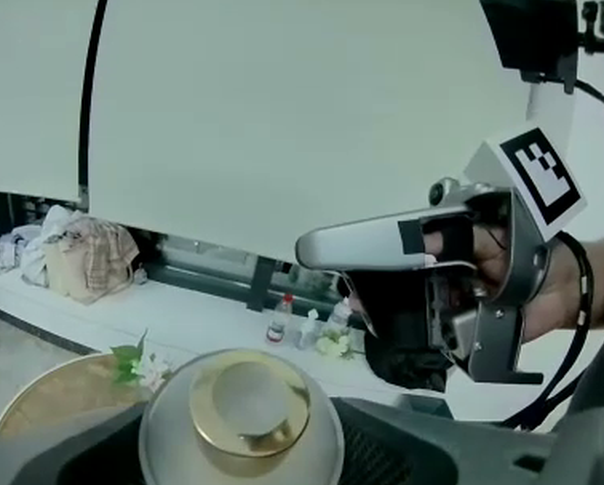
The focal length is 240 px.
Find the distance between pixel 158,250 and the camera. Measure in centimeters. 120.4cm
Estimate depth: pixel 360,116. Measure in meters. 0.819m
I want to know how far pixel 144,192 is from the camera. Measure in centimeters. 82.6cm
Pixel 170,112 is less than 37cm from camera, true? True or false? False
